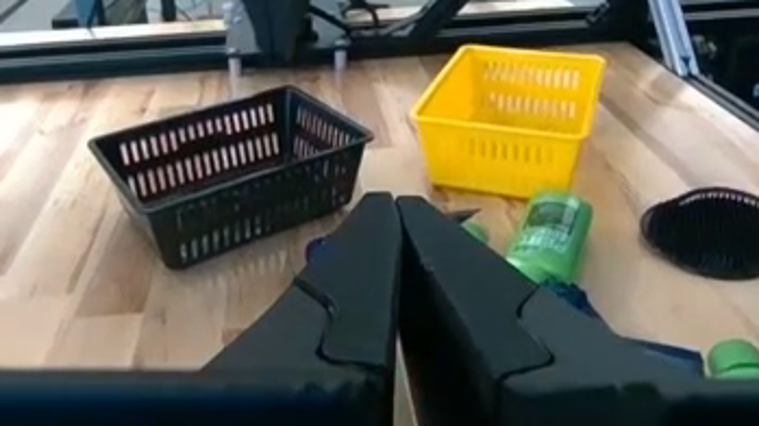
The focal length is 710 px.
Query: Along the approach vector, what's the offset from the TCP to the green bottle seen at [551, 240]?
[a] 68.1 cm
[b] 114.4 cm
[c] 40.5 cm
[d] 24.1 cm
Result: d
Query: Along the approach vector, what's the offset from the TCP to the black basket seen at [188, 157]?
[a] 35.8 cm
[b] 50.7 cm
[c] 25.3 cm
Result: a
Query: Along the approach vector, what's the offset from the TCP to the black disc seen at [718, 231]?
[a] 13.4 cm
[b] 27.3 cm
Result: b
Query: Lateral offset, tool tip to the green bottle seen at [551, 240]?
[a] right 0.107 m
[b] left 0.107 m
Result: a
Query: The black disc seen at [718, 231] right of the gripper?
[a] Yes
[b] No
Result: a
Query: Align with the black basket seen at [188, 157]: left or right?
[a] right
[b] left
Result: b
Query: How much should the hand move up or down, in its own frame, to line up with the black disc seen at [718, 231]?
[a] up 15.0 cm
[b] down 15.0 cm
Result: b
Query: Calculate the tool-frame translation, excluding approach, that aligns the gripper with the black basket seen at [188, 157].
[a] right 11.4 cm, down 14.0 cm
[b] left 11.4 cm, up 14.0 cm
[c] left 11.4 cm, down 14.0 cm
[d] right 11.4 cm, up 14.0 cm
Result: c
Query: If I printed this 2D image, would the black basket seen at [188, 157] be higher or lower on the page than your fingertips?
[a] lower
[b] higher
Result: b
